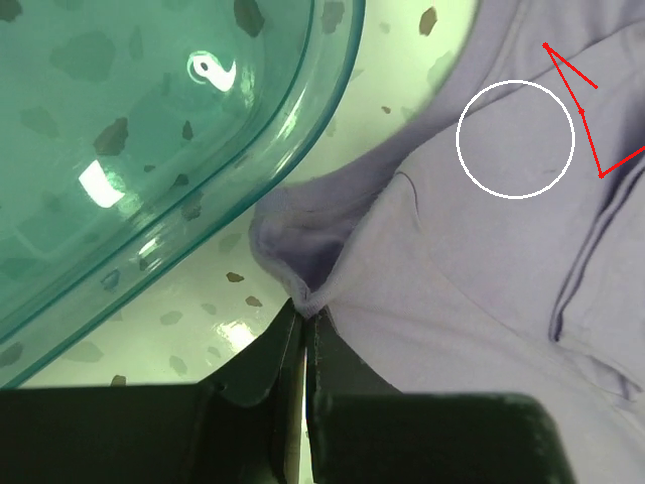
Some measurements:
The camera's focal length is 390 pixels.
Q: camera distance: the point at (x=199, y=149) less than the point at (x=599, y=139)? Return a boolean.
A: True
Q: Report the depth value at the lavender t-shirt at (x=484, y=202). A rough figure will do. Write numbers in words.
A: Twenty-two centimetres
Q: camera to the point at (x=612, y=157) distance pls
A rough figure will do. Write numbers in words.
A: Twenty-three centimetres
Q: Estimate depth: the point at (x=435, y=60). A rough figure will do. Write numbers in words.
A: Twenty centimetres
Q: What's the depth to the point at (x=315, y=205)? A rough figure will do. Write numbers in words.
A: Twenty centimetres
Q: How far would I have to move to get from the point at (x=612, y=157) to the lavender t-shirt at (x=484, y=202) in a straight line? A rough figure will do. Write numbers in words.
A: Nine centimetres
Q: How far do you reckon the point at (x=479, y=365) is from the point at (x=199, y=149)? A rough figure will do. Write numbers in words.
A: Twenty centimetres
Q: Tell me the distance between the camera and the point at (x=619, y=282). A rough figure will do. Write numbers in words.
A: Twenty-four centimetres
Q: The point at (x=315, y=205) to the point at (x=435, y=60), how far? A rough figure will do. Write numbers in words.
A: Ten centimetres
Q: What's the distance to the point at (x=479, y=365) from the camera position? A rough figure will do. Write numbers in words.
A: Twenty-four centimetres
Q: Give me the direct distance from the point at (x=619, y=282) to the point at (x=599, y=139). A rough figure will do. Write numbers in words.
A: Nine centimetres
